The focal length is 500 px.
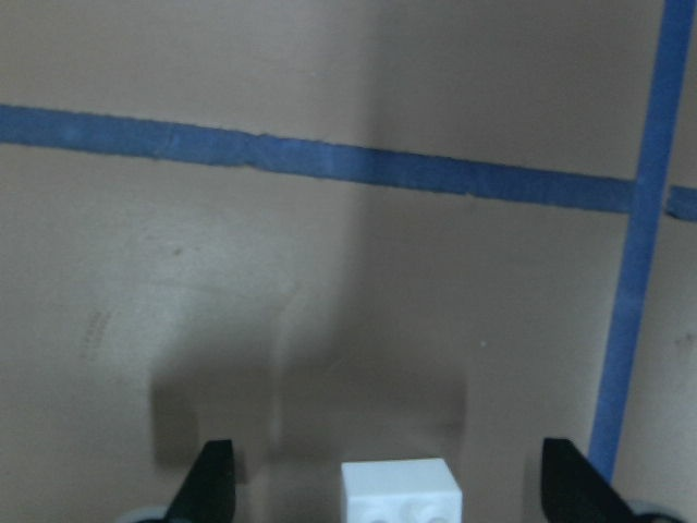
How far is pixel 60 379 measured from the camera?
0.495 feet

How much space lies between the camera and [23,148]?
14.2cm

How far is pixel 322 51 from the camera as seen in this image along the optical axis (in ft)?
0.484

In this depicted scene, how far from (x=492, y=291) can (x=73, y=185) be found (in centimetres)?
13.0

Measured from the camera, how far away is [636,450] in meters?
0.173

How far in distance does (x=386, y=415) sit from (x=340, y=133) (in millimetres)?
90

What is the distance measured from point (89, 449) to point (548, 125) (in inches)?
6.80

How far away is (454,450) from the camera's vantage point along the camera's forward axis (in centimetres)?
16.6

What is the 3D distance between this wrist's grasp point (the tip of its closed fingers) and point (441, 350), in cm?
3.4

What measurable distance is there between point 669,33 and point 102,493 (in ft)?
0.746

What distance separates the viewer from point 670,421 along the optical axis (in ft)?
0.569

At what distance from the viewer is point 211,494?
123 millimetres

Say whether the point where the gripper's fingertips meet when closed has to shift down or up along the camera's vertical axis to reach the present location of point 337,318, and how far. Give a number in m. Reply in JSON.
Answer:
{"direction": "up", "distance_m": 0.040}

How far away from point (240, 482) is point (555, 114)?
5.98 inches

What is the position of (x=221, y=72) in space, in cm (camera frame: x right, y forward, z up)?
(-3.7, 14.5, 5.5)

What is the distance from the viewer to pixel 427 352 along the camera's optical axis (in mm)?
162

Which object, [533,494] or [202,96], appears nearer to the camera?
[202,96]

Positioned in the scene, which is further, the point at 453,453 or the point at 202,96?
the point at 453,453

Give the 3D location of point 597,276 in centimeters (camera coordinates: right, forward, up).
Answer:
(8.0, 16.4, -0.4)

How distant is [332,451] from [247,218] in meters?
0.079

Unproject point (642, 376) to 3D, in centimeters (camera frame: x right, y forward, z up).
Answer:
(9.8, 17.0, -3.8)

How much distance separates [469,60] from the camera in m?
0.152

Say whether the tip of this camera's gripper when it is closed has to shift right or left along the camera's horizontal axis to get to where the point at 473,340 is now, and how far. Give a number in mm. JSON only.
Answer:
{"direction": "right", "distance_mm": 27}

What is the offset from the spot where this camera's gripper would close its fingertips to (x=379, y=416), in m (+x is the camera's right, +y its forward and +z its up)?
(-0.003, 0.002, 0.008)
